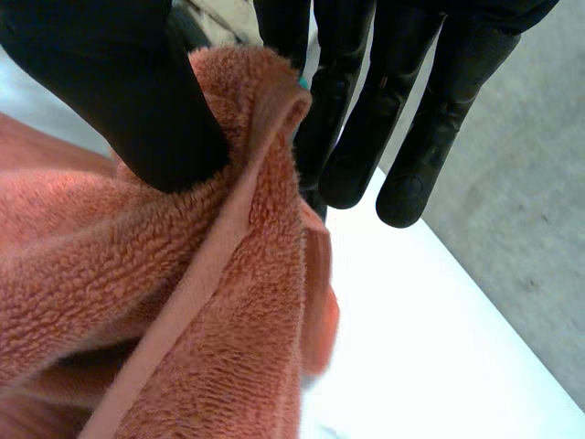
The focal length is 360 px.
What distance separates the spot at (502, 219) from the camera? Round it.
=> about 67 cm
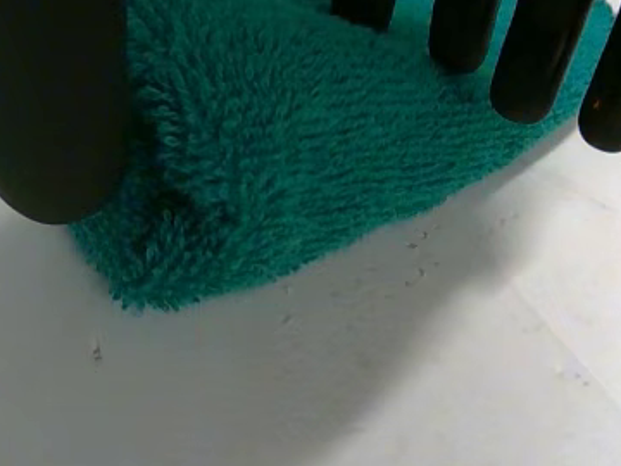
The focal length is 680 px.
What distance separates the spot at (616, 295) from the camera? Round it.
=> about 20 cm
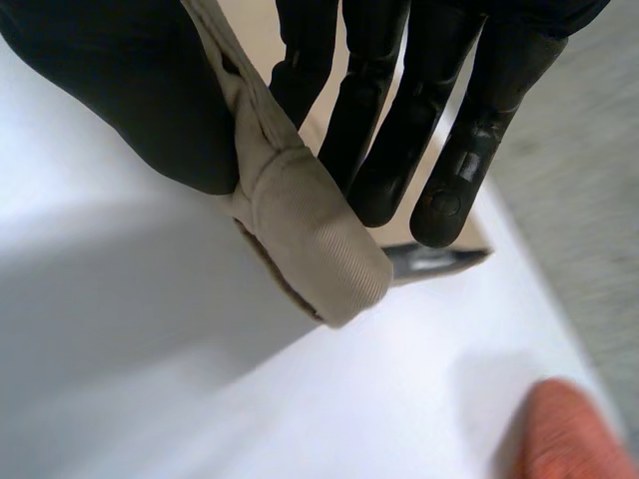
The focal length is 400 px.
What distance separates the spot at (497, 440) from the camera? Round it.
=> about 32 cm
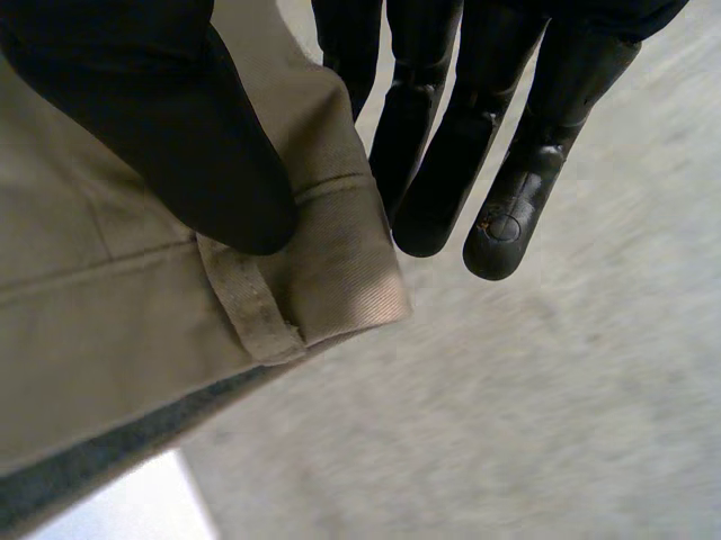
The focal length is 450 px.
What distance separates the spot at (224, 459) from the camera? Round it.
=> about 65 cm
